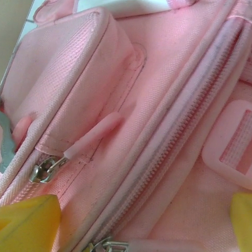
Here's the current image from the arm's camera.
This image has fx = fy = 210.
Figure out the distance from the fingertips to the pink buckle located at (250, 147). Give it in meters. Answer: Measured at the fingertips, my distance to the pink buckle located at (250, 147) is 0.053 meters.
